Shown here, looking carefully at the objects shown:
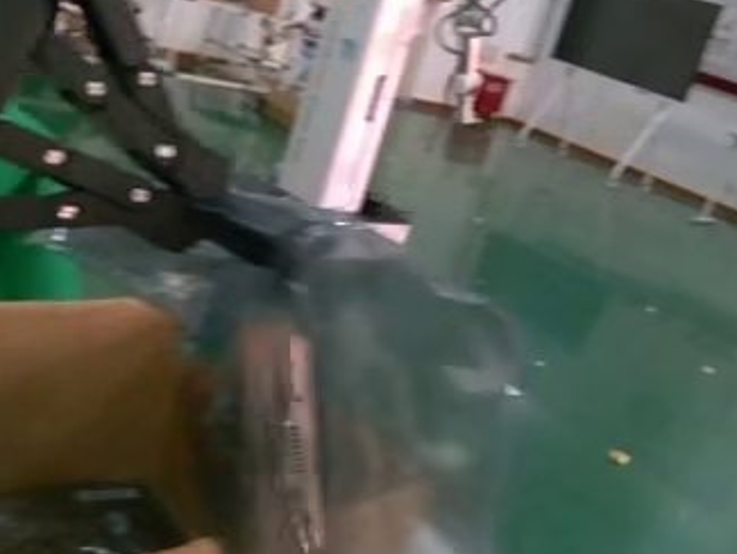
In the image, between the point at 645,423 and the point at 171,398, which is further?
the point at 645,423

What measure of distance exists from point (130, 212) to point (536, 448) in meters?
2.48

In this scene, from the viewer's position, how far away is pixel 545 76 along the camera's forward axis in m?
7.83

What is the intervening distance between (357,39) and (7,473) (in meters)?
2.71

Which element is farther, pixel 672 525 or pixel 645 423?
pixel 645 423

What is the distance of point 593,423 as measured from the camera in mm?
2892

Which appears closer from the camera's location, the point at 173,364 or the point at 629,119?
the point at 173,364

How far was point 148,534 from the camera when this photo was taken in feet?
1.91

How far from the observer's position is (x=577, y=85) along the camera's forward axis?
7602 mm

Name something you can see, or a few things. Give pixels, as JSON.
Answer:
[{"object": "bag", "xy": [336, 339]}]

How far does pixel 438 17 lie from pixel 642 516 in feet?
6.25

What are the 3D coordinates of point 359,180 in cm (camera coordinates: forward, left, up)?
(339.2, 3.3, 36.3)

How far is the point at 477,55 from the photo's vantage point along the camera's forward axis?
129.82 inches

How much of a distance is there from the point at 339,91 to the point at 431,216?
5.404 feet

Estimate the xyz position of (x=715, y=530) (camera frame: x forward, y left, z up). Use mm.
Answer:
(2480, -985, -719)

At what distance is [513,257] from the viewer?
14.528 ft

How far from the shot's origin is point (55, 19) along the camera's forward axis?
26.1cm

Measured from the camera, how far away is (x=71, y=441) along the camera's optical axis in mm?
602
